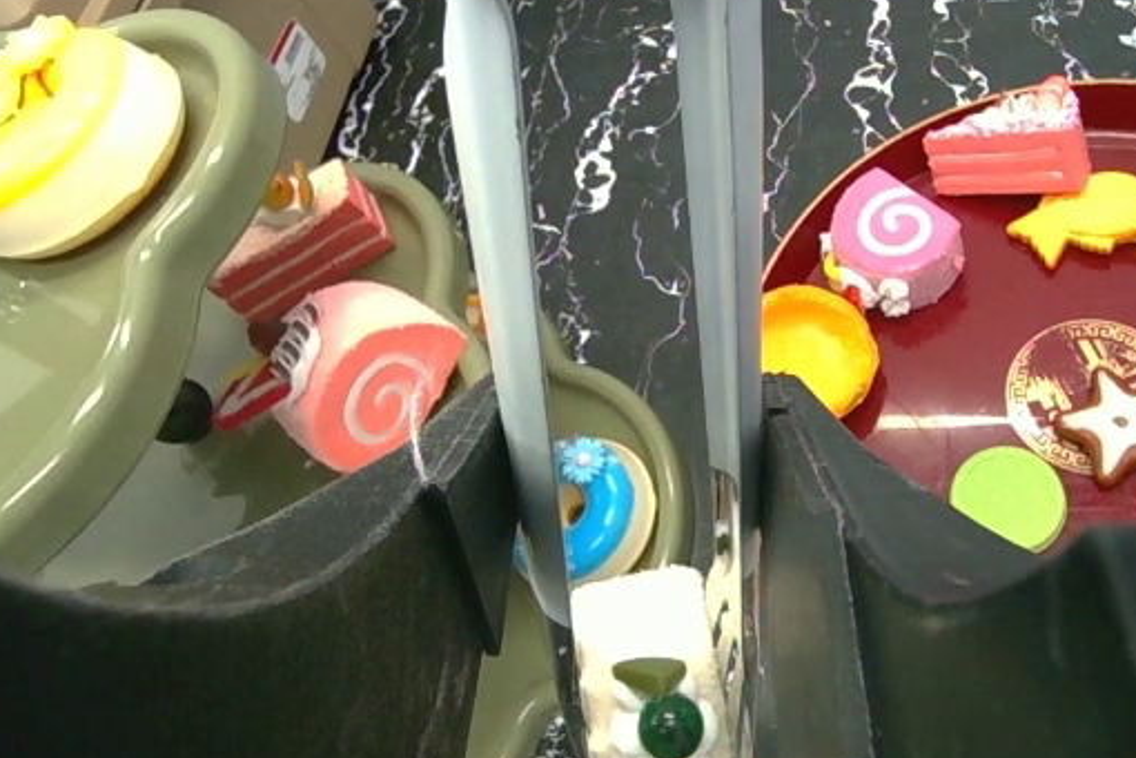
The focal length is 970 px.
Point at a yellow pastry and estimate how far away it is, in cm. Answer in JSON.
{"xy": [47, 152], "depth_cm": 24.6}
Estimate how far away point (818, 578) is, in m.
0.079
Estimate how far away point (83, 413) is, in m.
0.211
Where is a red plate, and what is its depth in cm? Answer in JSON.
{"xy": [992, 353], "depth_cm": 42.5}
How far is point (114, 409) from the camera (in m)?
0.213
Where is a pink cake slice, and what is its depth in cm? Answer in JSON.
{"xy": [1012, 148], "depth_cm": 43.6}
